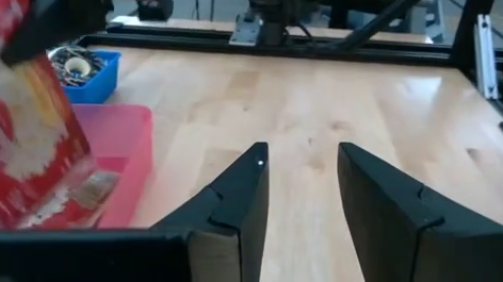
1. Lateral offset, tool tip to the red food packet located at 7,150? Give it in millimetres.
Just about 203 mm to the left.
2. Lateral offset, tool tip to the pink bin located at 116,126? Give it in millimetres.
Just about 176 mm to the left.
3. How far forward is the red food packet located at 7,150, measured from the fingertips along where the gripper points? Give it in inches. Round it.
I'd say 5 in.
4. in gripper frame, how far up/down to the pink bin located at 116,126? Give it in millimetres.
It's 102 mm down.
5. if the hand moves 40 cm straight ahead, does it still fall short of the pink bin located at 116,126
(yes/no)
no
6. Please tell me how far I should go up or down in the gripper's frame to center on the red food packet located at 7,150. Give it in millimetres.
Shift 69 mm down.
